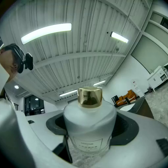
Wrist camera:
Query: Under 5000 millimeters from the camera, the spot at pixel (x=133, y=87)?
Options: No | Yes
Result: Yes
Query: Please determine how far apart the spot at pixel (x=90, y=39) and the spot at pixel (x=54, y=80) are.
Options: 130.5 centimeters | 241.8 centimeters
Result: 241.8 centimeters
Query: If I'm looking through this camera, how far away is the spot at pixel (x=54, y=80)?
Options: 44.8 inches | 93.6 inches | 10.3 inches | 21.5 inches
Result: 93.6 inches
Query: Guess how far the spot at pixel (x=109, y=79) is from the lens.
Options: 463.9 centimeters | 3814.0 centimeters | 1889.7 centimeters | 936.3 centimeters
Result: 463.9 centimeters
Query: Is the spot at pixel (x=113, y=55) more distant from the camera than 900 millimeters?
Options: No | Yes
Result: Yes
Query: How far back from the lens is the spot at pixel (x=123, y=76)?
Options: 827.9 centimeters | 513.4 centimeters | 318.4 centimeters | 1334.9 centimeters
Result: 318.4 centimeters
